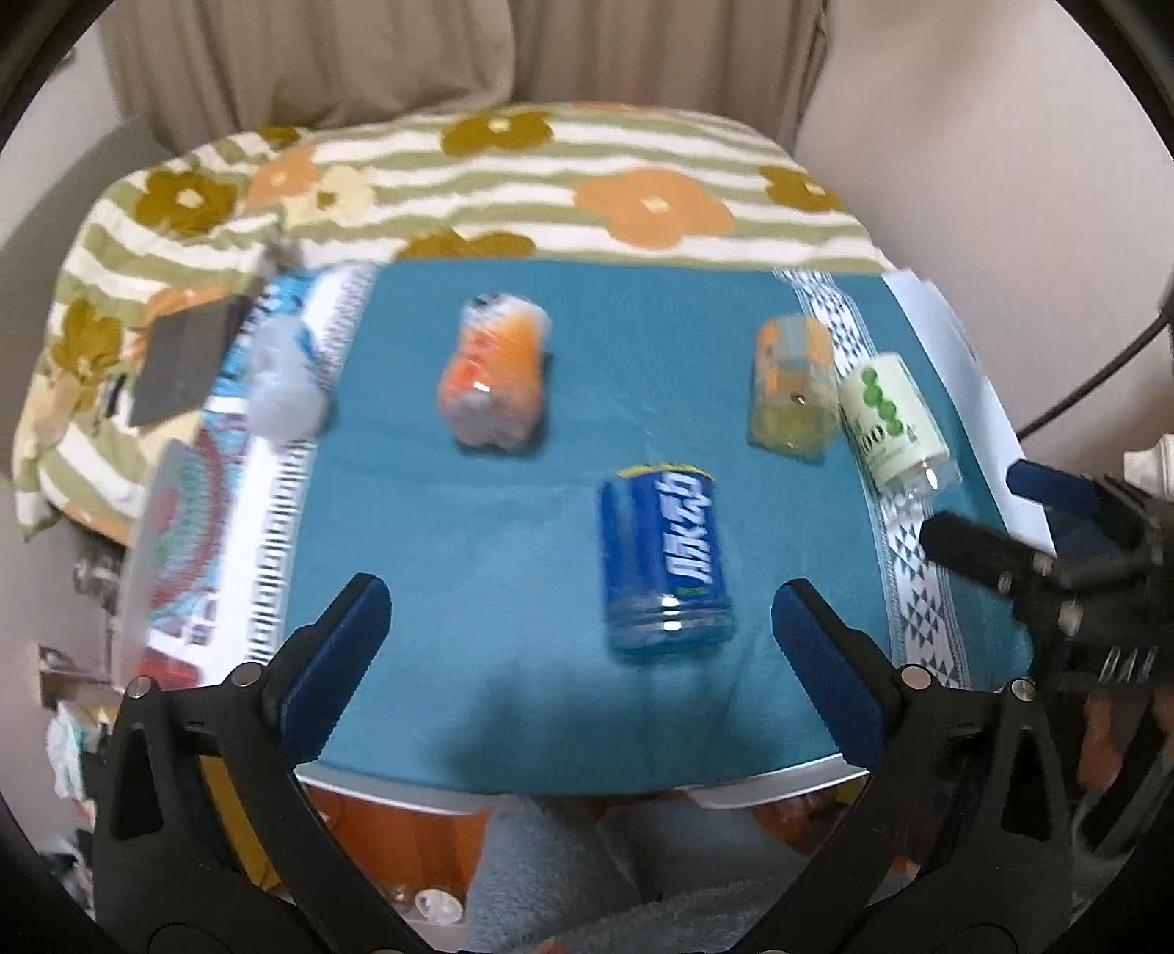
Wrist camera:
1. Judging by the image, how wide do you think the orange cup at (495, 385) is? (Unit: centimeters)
~5.8 centimeters
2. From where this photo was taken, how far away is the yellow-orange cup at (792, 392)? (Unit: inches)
~9.8 inches
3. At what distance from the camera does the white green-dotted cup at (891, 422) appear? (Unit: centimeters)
~24.8 centimeters
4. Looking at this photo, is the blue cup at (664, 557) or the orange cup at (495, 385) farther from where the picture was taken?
The orange cup
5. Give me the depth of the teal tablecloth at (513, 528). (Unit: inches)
~10.1 inches
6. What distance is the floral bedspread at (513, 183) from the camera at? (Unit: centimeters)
~73.9 centimeters
